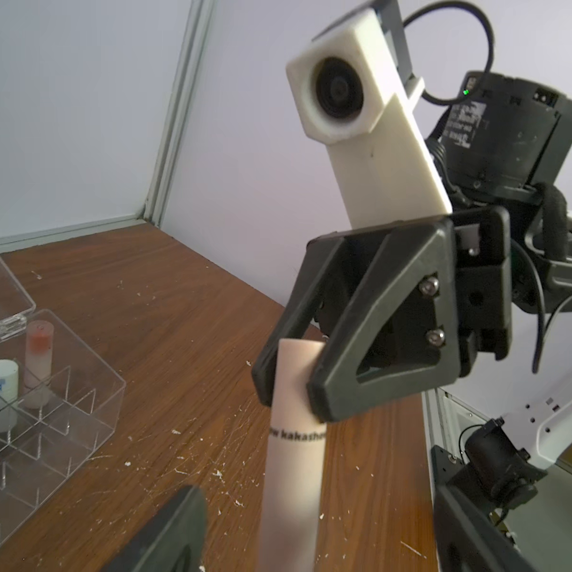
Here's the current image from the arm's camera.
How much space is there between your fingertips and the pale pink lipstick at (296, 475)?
0.007m.
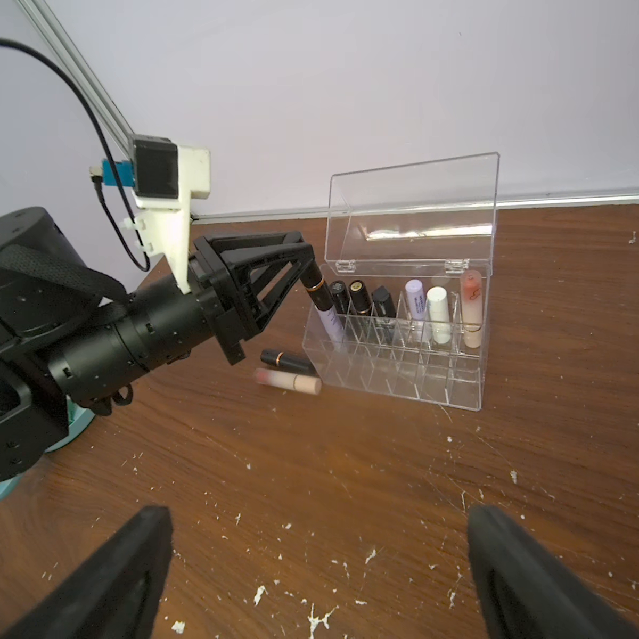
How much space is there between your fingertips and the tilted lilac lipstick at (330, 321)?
0.318m.
